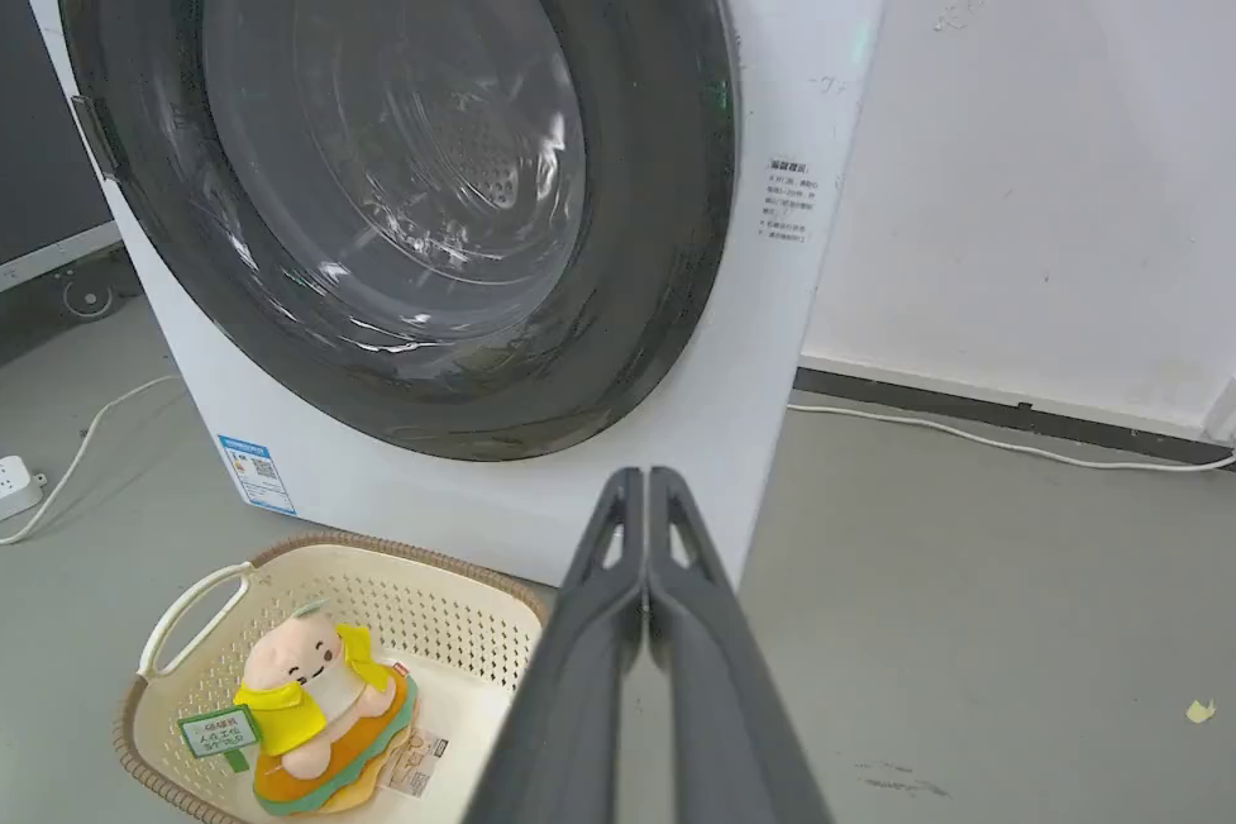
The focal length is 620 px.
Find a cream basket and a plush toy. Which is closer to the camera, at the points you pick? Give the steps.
Cream basket: pixel (451, 618), depth ≈ 58.8 cm
Plush toy: pixel (333, 704), depth ≈ 48.7 cm
Compare the depths: 48.7 < 58.8
Closer: plush toy
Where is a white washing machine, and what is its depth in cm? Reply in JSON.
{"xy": [473, 204], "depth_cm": 48.8}
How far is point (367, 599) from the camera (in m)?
0.601
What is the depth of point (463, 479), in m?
0.610
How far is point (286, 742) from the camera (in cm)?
46.5
